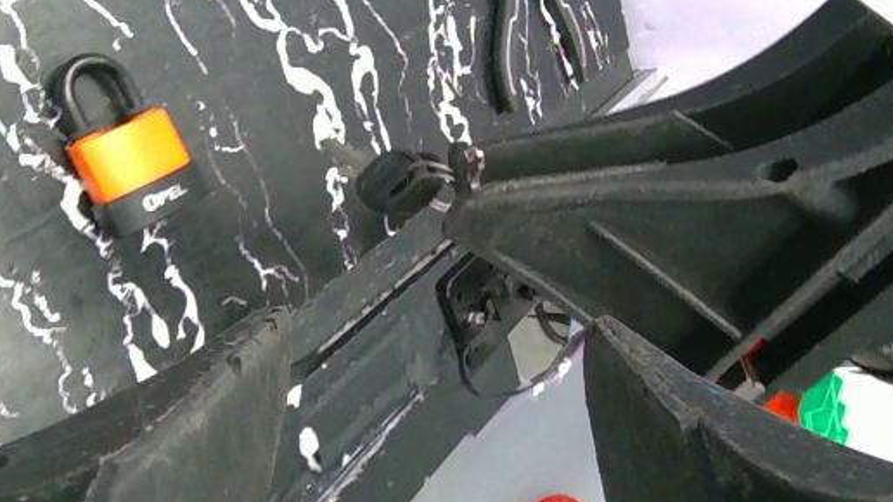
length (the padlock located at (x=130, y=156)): 7.2 cm.
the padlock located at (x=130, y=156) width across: 4.4 cm.
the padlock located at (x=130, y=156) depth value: 30.2 cm.
